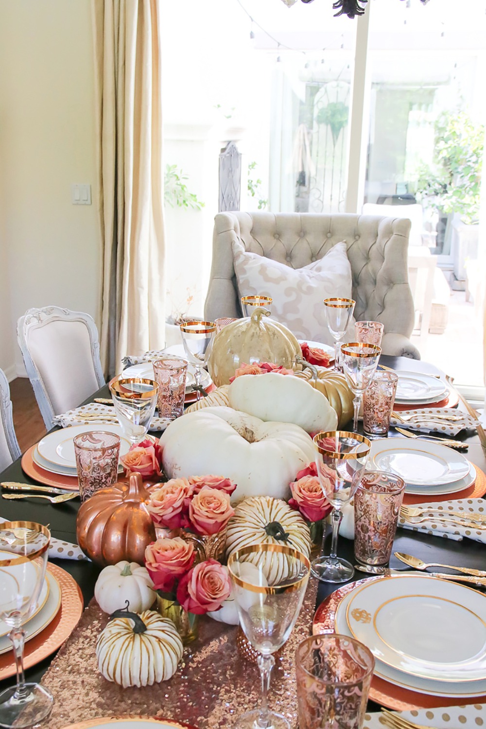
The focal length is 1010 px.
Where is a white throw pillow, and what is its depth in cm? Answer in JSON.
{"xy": [297, 289], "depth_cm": 359.3}
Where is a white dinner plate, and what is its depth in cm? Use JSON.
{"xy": [418, 460], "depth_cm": 207.0}
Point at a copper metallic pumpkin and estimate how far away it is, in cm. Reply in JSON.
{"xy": [116, 523], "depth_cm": 156.5}
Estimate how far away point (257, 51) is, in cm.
476.2
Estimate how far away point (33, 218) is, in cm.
479.8
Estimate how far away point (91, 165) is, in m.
4.681
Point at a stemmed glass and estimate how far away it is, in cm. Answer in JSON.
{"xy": [338, 491], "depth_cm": 159.4}
